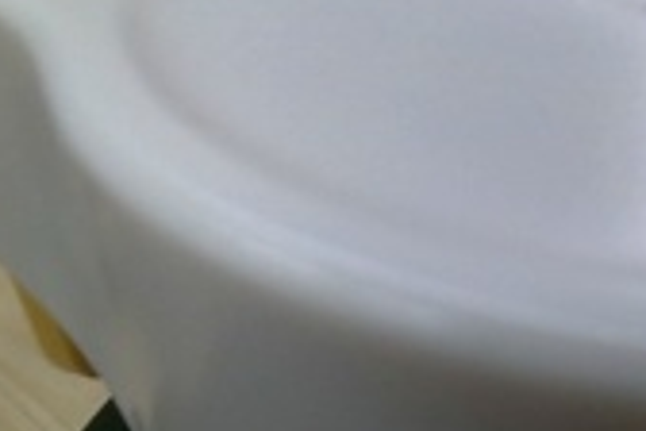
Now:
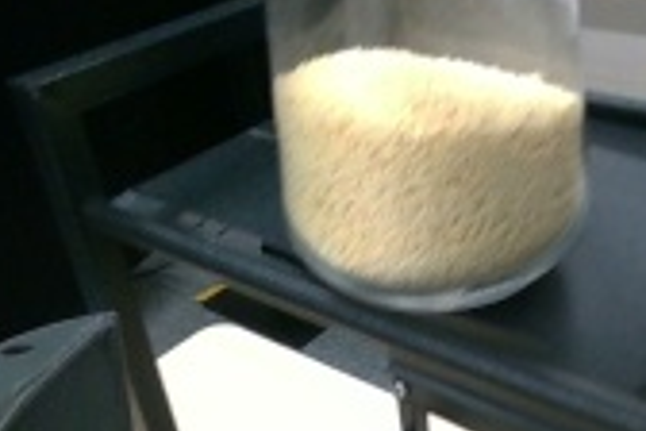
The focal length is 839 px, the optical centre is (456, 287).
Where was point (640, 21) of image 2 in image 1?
out of view
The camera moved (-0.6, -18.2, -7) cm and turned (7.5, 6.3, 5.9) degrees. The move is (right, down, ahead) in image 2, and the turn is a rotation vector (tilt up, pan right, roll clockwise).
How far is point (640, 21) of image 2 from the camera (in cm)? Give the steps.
In image 1: out of view, so can't triangulate
Depth ≈ 137.5 cm
